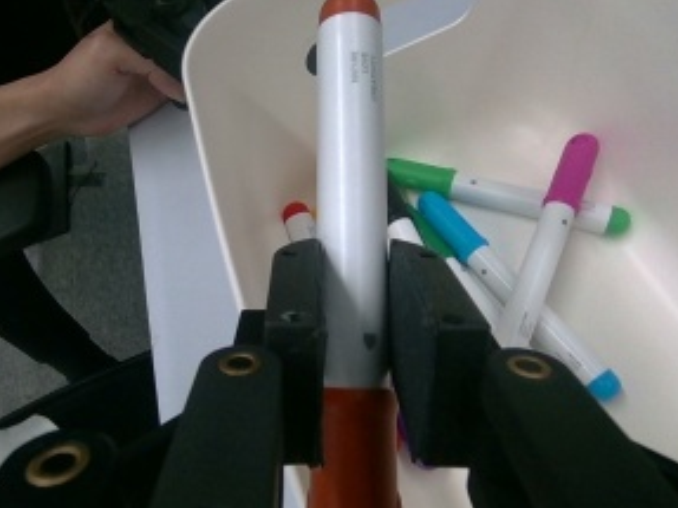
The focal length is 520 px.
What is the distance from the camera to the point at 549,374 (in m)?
0.068

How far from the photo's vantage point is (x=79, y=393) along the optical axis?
0.448m

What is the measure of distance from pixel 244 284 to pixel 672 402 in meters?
0.205

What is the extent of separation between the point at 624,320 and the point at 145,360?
40.3 centimetres

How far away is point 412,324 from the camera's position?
3.23 inches

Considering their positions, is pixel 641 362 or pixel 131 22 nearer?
pixel 641 362

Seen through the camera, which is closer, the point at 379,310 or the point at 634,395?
the point at 379,310

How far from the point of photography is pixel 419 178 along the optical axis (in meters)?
0.294

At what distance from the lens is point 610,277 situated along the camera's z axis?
267mm

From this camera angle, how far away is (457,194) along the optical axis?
29.0 centimetres

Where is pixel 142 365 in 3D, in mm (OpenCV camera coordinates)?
(-186, 105, 475)

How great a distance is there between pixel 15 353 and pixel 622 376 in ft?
4.039

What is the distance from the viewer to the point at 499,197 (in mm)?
283

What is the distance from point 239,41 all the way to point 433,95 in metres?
0.117

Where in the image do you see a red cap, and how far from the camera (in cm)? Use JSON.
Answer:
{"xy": [296, 211], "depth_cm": 27.6}

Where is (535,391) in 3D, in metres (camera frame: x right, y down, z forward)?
(0.024, 0.017, 0.064)

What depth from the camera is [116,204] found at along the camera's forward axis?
4.091 feet

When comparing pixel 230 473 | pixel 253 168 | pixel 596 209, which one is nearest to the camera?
pixel 230 473
